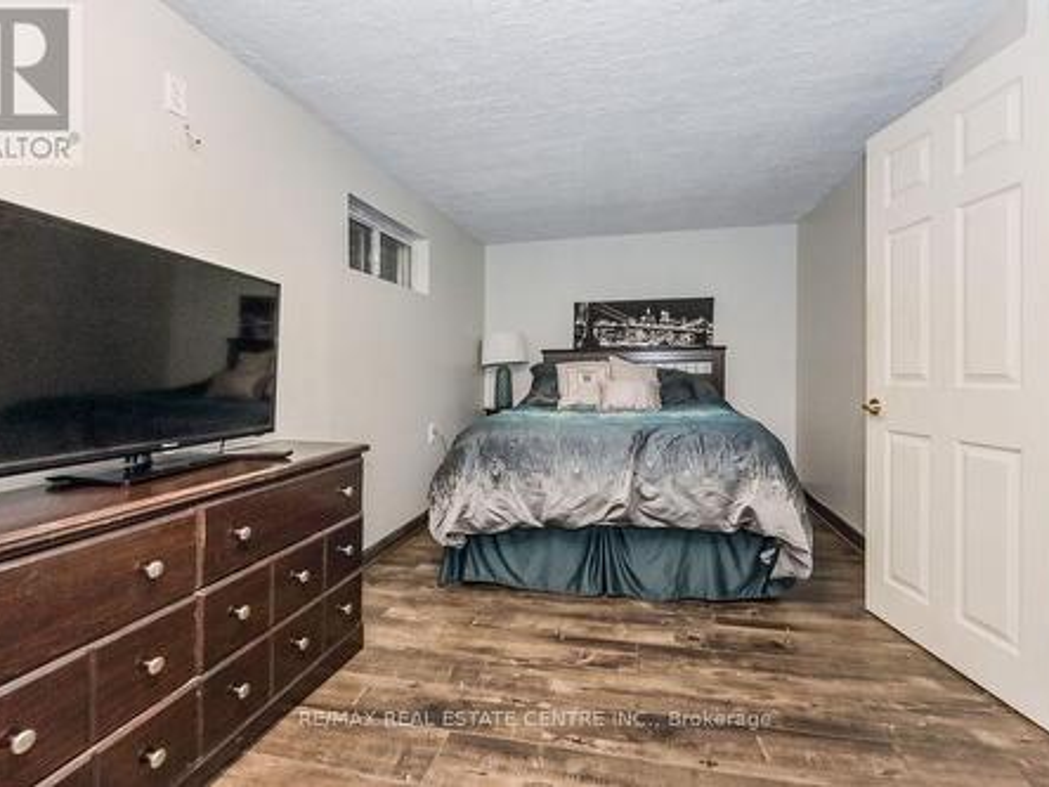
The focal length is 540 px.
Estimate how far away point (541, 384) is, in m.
4.367
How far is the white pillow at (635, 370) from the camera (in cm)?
419.9
